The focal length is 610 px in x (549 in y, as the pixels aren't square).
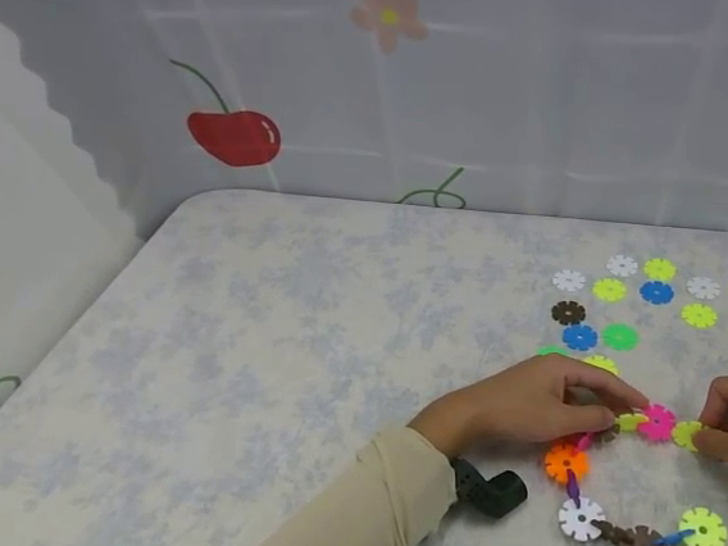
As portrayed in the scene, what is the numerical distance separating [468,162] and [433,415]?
0.34m

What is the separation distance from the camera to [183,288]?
0.68 meters

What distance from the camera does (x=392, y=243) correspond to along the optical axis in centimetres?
67.7

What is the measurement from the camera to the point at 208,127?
0.71 metres

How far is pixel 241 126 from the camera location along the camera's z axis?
710 mm

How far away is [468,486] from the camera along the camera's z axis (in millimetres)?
420

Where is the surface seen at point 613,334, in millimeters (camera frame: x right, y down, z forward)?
(230, 63, 535)

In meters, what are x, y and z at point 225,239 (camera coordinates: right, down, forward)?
(-0.146, -0.041, 0.724)

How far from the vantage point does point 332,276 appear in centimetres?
65.6

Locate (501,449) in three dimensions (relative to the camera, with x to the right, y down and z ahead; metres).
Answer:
(0.108, 0.156, 0.473)

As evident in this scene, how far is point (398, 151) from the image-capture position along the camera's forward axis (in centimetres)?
67.3

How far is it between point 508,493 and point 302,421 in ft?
0.62

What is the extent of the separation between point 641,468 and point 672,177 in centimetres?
33.0

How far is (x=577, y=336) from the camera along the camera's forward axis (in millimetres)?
540

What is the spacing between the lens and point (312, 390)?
0.55 m

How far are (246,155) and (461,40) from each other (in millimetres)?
300
